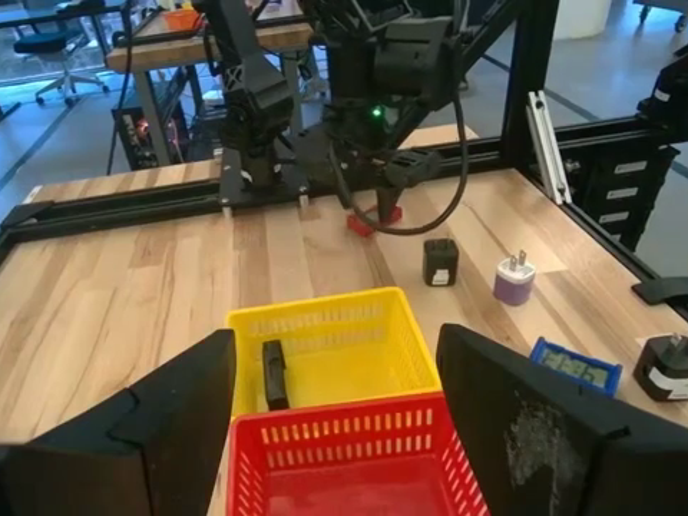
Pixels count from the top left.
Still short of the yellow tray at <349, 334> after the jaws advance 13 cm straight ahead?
yes

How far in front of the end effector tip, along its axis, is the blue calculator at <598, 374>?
Counting only the direction the gripper points, the blue calculator at <598, 374> is ahead of the jaw tips by 8.3 in.

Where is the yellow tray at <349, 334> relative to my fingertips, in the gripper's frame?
Using the gripper's own axes, the move from the fingertips to the yellow tray at <349, 334> is 1.3 in right, 5.8 in down and 10.7 in forward.

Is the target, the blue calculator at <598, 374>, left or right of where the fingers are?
Relative to the end effector, the blue calculator at <598, 374> falls on the right.

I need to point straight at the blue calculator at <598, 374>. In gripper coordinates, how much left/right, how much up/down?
Aligning the claw with the blue calculator at <598, 374> in the gripper's own frame takes 8.7 in right and 5.9 in down.

